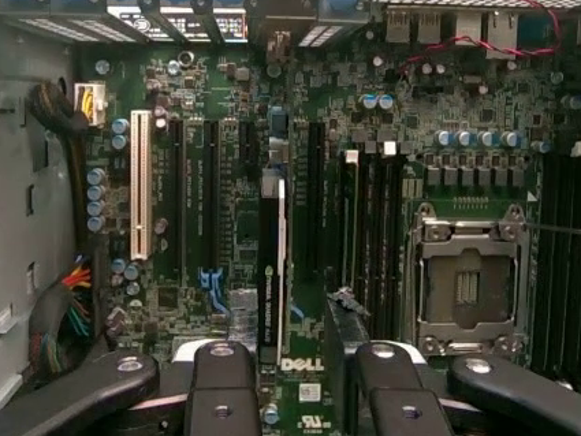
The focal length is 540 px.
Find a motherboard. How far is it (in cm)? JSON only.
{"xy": [271, 183], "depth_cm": 25.3}
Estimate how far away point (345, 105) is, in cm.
32.0
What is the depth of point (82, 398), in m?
0.087
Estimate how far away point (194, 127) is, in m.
0.318
